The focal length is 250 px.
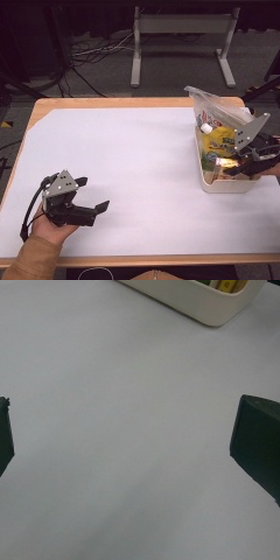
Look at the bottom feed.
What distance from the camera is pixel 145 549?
0.171m

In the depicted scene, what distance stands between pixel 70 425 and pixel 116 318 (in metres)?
0.186

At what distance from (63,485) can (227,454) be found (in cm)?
14.4

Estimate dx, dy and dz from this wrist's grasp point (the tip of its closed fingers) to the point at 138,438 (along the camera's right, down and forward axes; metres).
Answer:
(0.003, 0.010, 0.113)

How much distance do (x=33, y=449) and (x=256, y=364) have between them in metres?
0.279

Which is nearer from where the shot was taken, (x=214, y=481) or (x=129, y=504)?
(x=129, y=504)

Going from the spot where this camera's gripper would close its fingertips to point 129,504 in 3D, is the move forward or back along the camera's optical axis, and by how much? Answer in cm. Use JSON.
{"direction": "forward", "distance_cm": 7.4}

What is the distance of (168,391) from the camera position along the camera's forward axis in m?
0.271

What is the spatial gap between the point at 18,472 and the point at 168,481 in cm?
11.8

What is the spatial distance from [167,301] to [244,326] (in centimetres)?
11.5

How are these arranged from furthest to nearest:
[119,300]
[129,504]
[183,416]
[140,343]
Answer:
[119,300] > [140,343] > [183,416] > [129,504]

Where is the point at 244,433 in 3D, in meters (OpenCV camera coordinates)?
(0.035, 0.005, 0.093)

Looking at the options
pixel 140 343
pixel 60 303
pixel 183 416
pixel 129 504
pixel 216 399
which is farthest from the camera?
pixel 60 303

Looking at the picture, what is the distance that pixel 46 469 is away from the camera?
0.188 m

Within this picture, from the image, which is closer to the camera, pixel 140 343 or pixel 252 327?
pixel 140 343

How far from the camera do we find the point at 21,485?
0.176 m

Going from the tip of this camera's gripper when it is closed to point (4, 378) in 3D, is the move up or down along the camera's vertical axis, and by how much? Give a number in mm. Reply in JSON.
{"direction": "up", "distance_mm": 48}

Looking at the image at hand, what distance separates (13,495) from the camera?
0.171 metres

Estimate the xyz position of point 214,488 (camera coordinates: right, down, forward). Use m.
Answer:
(0.058, 0.054, 0.211)

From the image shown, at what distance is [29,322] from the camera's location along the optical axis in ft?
0.987

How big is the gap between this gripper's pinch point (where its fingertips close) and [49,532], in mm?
101

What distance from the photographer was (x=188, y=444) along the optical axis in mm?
233

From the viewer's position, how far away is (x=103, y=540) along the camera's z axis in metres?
0.167

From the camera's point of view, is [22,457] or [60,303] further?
[60,303]

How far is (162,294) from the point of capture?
36.0cm

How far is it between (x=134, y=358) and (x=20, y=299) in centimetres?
18.9

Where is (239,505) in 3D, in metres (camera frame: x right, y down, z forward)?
(0.076, 0.066, 0.207)
